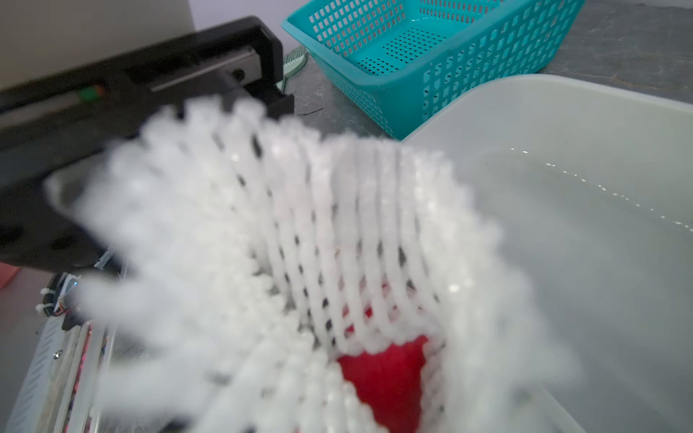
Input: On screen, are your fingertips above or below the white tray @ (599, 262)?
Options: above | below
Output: below
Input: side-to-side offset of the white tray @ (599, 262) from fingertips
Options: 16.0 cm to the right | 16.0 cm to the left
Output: 16.0 cm to the right
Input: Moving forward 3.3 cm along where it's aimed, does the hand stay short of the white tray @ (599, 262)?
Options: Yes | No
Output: Yes
